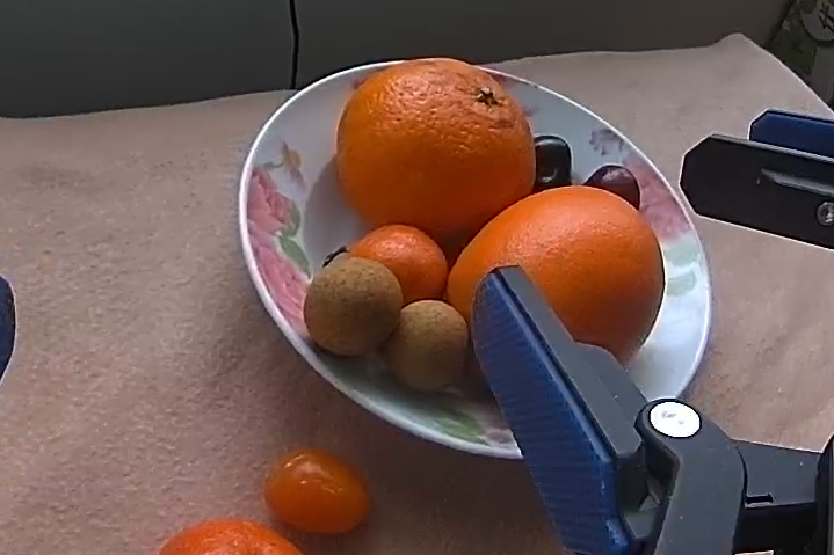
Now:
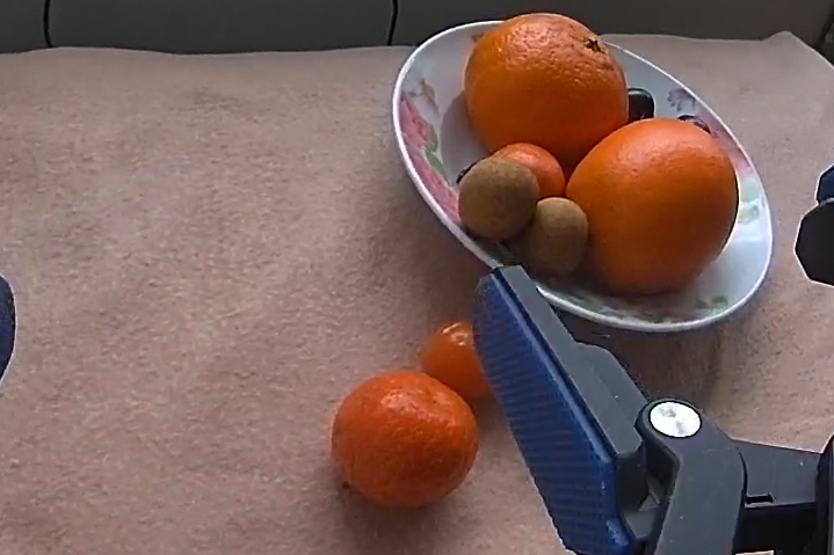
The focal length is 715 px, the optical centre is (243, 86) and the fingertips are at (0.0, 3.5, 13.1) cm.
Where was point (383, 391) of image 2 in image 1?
[195, 550]
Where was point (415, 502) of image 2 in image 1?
out of view
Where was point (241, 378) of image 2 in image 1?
[59, 512]
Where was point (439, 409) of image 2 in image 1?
out of view
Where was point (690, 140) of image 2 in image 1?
[601, 217]
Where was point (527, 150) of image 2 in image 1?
[400, 235]
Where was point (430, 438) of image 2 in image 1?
out of view
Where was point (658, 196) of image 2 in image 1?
[554, 296]
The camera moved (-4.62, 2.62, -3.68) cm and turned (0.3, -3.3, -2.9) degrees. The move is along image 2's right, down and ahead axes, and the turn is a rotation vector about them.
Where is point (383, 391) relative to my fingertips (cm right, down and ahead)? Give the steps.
In image 1: (195, 550)
Lens distortion: too large to triangulate
Estimated depth ≈ 17.6 cm
Right of the camera ≈ 3.7 cm
Down from the camera ≈ 8.1 cm
Offset = (right, down, depth) − fingertips = (3.7, 8.1, 17.6) − (0.0, 3.5, 13.1) = (3.7, 4.6, 4.5) cm
Between the fingers? no
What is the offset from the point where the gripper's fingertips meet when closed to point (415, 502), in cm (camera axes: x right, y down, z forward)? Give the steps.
In image 1: out of view, so can't triangulate
Estimated depth ≈ 16.3 cm
Right of the camera ≈ 4.6 cm
Down from the camera ≈ 11.1 cm
Offset = (right, down, depth) − fingertips = (4.6, 11.1, 16.3) − (0.0, 3.5, 13.1) = (4.6, 7.6, 3.2) cm
Between the fingers? no
